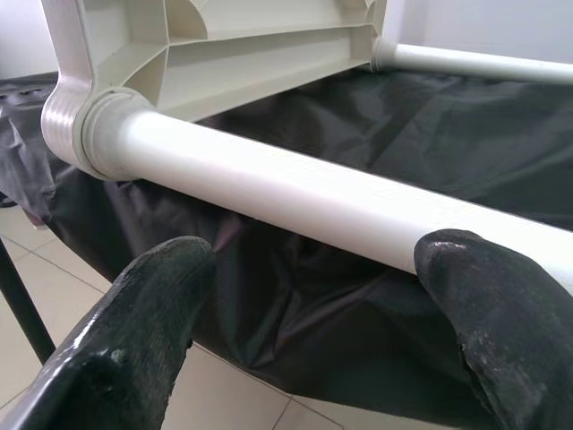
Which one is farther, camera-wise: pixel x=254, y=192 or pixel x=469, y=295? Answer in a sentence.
It would be pixel x=254, y=192.
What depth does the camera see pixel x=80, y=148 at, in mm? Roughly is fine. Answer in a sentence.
The camera is 166 mm from pixel x=80, y=148.
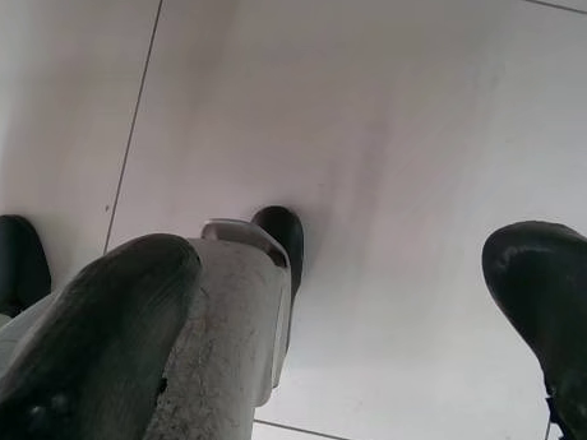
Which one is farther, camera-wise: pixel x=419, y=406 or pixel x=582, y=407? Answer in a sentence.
It would be pixel x=419, y=406.
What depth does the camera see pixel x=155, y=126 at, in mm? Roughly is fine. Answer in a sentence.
The camera is 568 mm from pixel x=155, y=126.
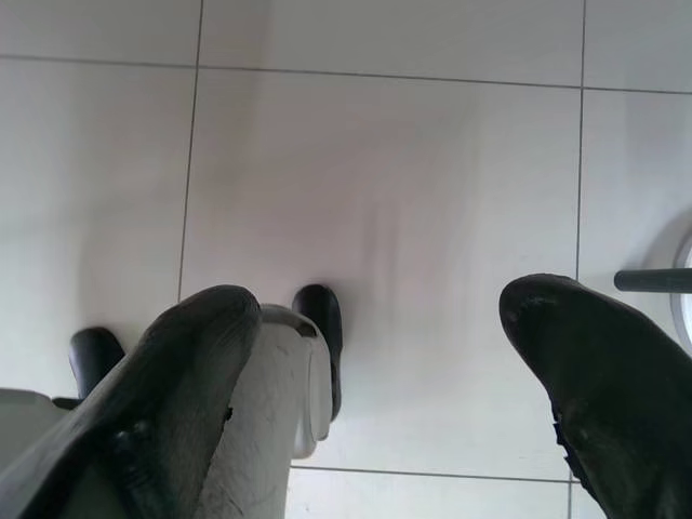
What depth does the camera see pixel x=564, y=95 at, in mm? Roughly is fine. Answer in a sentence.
The camera is 602 mm from pixel x=564, y=95.
